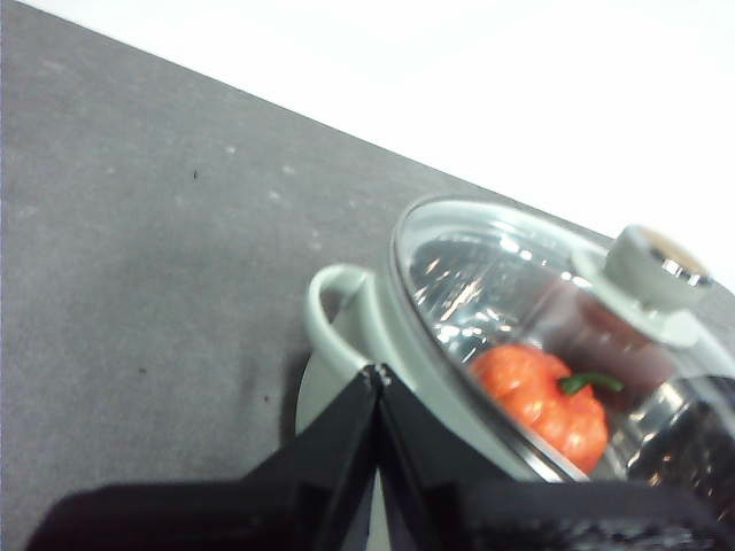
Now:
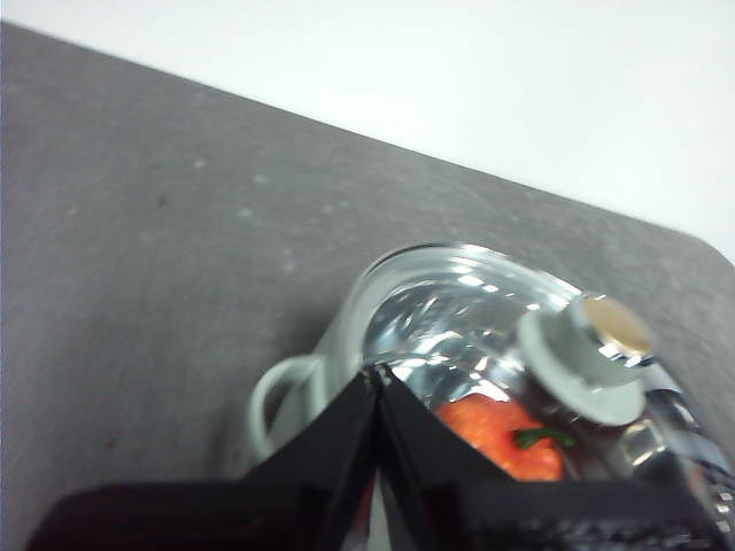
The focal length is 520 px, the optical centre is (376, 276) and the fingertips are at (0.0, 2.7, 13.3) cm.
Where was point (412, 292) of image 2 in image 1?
[443, 258]
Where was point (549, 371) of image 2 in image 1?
[609, 295]
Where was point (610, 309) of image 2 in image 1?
[663, 236]
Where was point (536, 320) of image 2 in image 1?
[588, 257]
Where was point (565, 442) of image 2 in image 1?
[613, 385]
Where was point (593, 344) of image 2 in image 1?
[656, 260]
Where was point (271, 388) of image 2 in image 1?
[326, 288]
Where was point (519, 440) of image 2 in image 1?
[565, 384]
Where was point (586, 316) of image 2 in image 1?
[643, 238]
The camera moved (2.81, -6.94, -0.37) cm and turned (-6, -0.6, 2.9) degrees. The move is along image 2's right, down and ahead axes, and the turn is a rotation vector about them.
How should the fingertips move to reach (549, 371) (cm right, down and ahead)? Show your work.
Same point in image 1: (609, 295)
Lens distortion: small
Corrected for the turn = (609, 295) rotated by (6, 0.6, -2.9) degrees = (616, 228)
Disparity in y = 228 - 371 = -143 px
Pixels from centre = 228 - 276 = -48 px
Depth = (focal length * move down - pixels from centre * move ahead) / disparity = (520 * (-6.94) - (-48) * (-0.37)) / (-143) = (-3608.8 - 17.76) / (-143) = -3626.56 / (-143) = 25.4 cm
Right of the camera = (x - centre x) * depth / focal length = (549 - 376) * 25.4 / 520 = 8.5 cm
Down from the camera = (y - centre y) * depth / focal length = (371 - 276) * 25.4 / 520 = 4.6 cm
Offset = (right, down, depth) - fingertips = (8.5, 4.6, 25.4) - (0.0, 2.7, 13.3) = (8.5, 1.9, 12.1) cm
Between the fingers? no
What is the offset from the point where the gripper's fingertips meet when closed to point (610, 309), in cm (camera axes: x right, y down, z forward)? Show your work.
Same point in image 1: (663, 236)
Lens distortion: small
Corrected for the turn = (663, 236) rotated by (6, 0.6, -2.9) degrees = (671, 165)
Disparity in y = 165 - 309 = -144 px
Pixels from centre = 165 - 276 = -111 px
Depth = (focal length * move down - pixels from centre * move ahead) / disparity = (520 * (-6.94) - (-111) * (-0.37)) / (-144) = (-3608.8 - 41.07) / (-144) = -3649.87 / (-144) = 25.3 cm
Right of the camera = (x - centre x) * depth / focal length = (610 - 376) * 25.3 / 520 = 11.4 cm
Down from the camera = (y - centre y) * depth / focal length = (309 - 276) * 25.3 / 520 = 1.6 cm
Offset = (right, down, depth) - fingertips = (11.4, 1.6, 25.3) - (0.0, 2.7, 13.3) = (11.4, -1.1, 12.0) cm
Between the fingers? no
